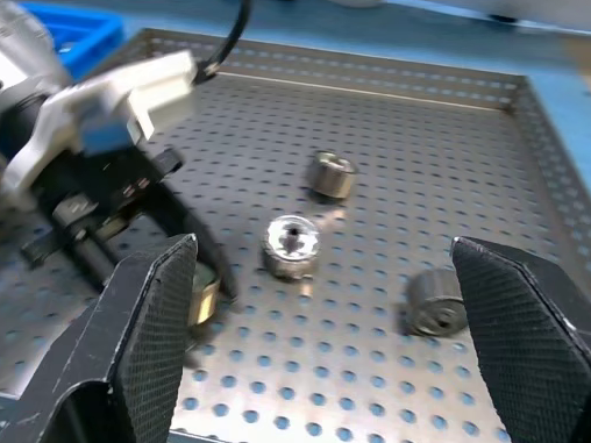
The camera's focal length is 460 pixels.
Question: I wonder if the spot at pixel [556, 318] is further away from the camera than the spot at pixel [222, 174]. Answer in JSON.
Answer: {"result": false}

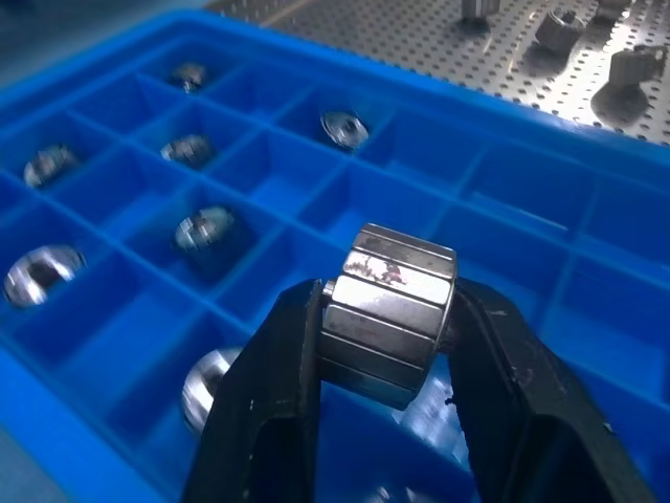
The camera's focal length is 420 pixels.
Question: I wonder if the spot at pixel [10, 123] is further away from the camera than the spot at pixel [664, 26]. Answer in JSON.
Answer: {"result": false}

